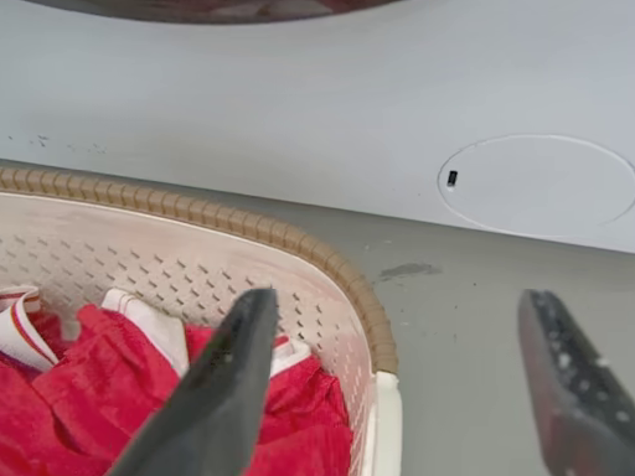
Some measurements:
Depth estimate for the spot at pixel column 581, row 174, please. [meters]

0.325

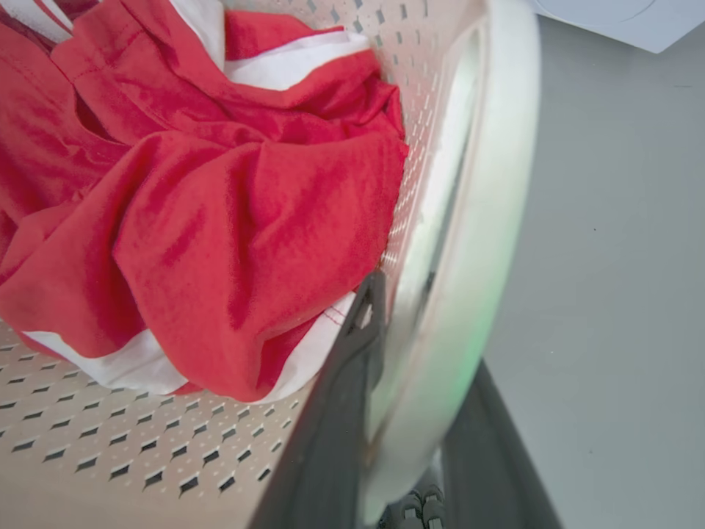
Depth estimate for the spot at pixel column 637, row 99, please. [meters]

0.360

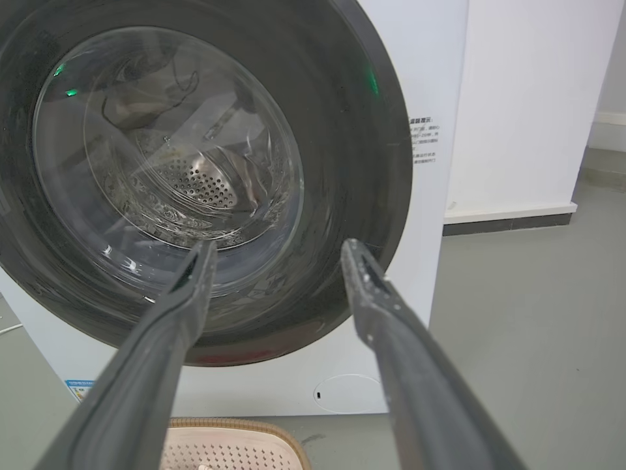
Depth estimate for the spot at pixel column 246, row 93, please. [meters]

0.321

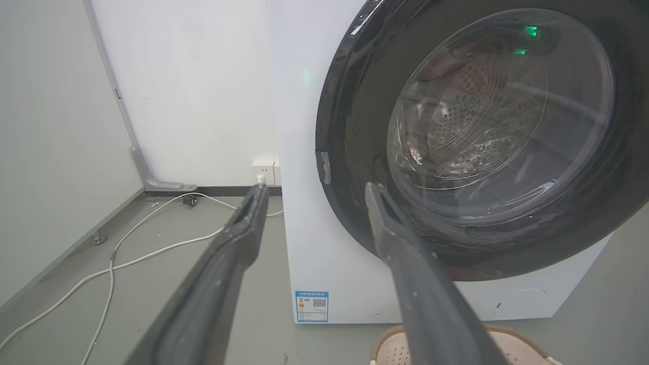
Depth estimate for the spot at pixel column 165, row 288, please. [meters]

0.714

